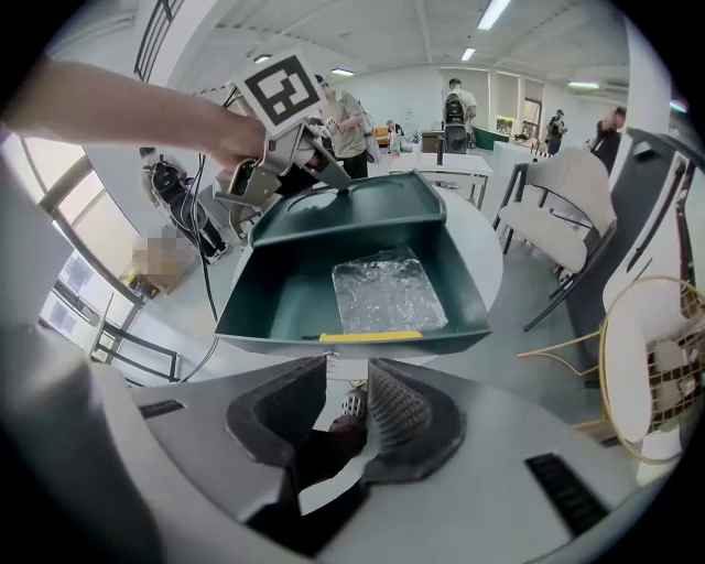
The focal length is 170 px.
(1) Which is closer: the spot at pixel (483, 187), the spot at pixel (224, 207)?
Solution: the spot at pixel (483, 187)
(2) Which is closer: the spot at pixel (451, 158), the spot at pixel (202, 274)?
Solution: the spot at pixel (451, 158)
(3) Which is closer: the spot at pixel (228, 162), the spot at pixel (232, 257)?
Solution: the spot at pixel (228, 162)
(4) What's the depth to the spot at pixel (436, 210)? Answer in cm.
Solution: about 16.6 centimeters
